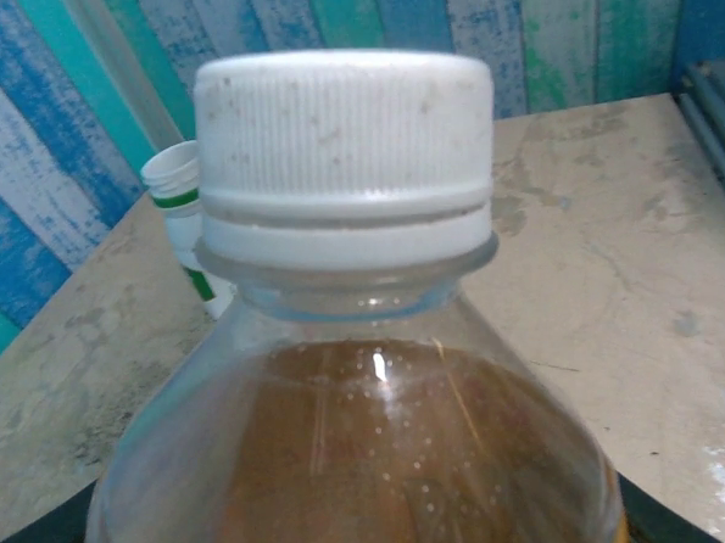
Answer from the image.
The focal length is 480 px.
Quick check: how far is pixel (678,272) from pixel (451,31)? [centimetres] No need to be exact. Number only. -> 40
How far is it from the white cap located at (344,139) over to the white bottle located at (185,218)? [centimetres] No need to be exact. Number only. -> 20
Can you tell if pixel (423,403) is more than 10 cm away from the camera? True or false? -> false
Pixel (717,73) is how far from the camera? [centimetres] No need to be exact. Number only. -> 52
The white cap located at (344,139) is how far from the camera? [centimetres] No need to be exact. Number only. -> 5
Is the white bottle located at (185,218) in excess of 47 cm from the lens? True or false? -> false
Depth estimate for pixel (180,206), please. [centimetres] No need to be exact. Number only. -> 23
